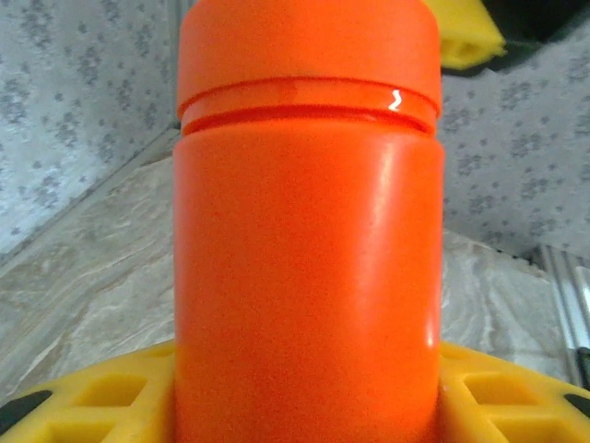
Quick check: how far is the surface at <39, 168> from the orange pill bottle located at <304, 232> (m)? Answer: 0.515 m
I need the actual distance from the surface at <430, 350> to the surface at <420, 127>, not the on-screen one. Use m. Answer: 0.037 m
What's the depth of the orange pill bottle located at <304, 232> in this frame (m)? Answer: 0.051 m
